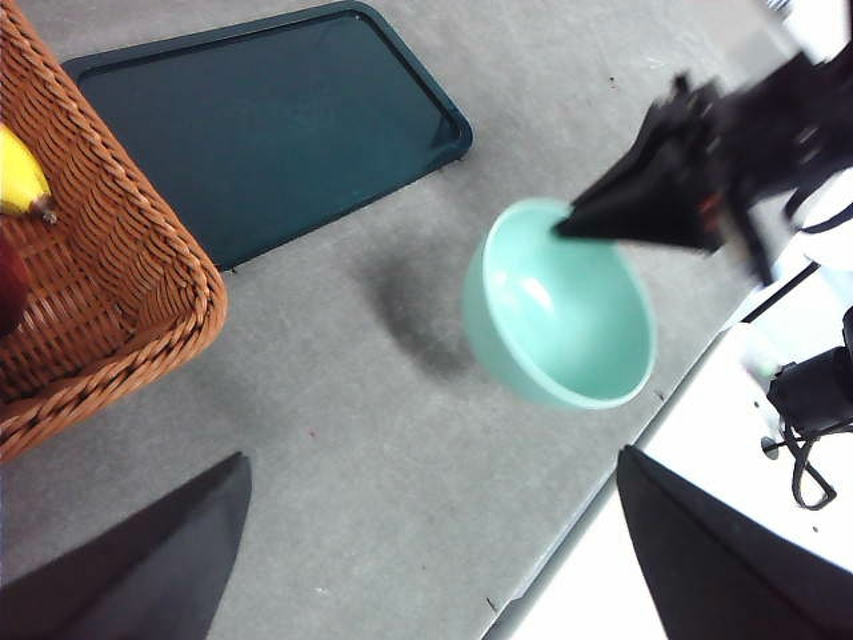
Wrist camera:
If I slice the image with a vertical cut through the gripper, which piece, right or left, would contain the banana?
(1) left
(2) right
=> (1) left
Which thirds line could the banana reach without crossing the centre of the frame: right or left?
(1) left
(2) right
=> (1) left
